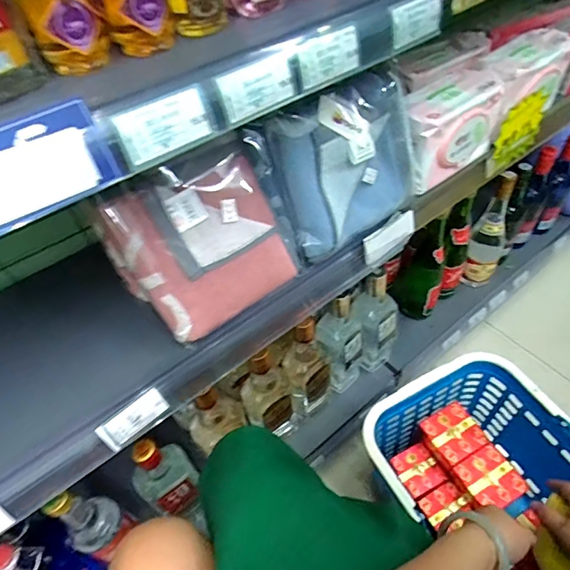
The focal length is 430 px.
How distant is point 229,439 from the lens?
0.517m

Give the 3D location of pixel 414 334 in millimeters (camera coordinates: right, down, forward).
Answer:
(266, 102, 886)

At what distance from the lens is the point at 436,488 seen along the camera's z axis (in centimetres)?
68.5

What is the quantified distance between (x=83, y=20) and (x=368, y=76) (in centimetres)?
31.9

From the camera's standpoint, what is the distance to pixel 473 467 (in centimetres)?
67.5

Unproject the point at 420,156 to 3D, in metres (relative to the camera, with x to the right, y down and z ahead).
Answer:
(0.174, -0.165, 0.556)

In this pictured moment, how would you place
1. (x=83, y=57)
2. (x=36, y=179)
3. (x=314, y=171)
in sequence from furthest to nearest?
1. (x=314, y=171)
2. (x=83, y=57)
3. (x=36, y=179)

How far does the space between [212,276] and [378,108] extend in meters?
0.271

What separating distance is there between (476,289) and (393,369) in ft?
0.950

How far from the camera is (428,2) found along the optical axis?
38.5 cm

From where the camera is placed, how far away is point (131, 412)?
0.441 metres

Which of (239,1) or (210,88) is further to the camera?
(239,1)

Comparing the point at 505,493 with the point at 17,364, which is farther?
the point at 505,493

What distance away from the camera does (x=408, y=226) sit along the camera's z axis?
0.569m

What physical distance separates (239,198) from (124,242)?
12.6cm

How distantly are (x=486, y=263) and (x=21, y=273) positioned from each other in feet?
2.821

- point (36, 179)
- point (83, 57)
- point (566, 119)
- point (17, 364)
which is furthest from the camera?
point (566, 119)

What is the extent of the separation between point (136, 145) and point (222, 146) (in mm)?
195

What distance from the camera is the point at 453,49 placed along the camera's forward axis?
0.703 m

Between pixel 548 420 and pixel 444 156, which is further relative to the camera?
pixel 548 420

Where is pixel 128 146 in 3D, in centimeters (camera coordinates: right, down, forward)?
(-9.8, -8.6, 27.0)

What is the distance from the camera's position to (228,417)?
63.5 centimetres

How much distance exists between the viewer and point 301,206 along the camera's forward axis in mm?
488
